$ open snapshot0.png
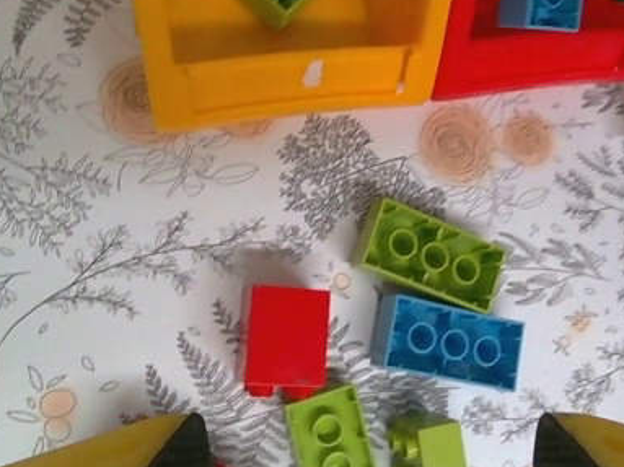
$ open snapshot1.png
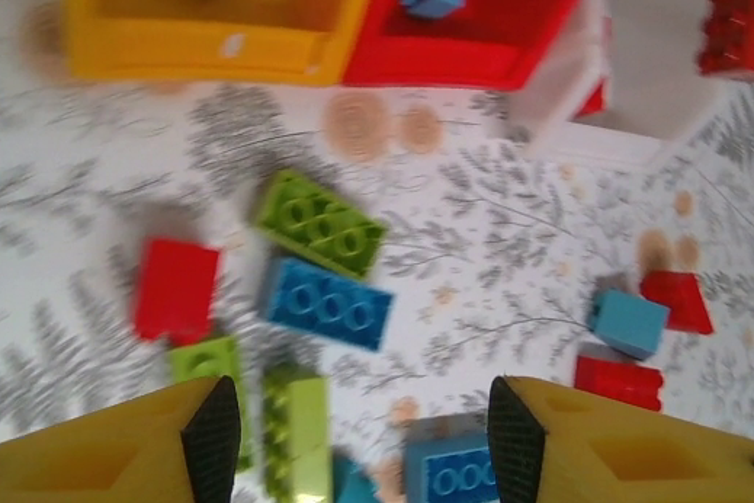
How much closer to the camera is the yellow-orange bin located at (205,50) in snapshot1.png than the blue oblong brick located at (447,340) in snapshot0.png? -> 4.3 cm
